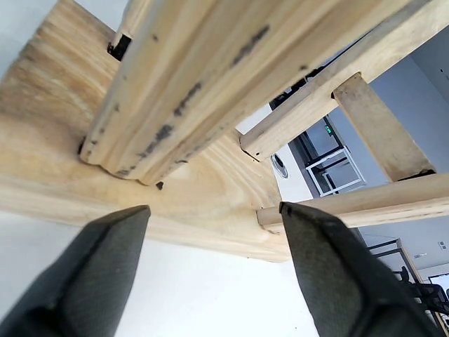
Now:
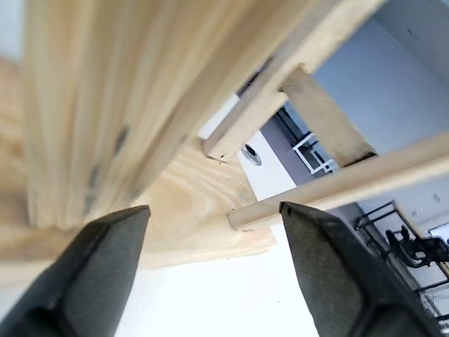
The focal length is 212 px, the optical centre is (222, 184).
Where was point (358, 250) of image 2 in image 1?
on the gripper
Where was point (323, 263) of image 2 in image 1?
on the gripper
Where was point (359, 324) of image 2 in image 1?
on the gripper
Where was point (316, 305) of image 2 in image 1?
on the gripper
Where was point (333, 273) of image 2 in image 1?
on the gripper
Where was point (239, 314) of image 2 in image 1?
out of view
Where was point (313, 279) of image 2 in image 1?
on the gripper
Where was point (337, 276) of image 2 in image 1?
on the gripper
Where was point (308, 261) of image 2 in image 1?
on the gripper
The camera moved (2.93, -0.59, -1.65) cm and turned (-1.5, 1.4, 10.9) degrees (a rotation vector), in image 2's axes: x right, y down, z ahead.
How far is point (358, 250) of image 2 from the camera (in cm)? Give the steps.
In image 1: it moves with the camera, so can't triangulate
Depth by eye ≈ 6.0 cm
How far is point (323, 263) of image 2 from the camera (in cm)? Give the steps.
In image 1: it moves with the camera, so can't triangulate
Depth by eye ≈ 6.7 cm
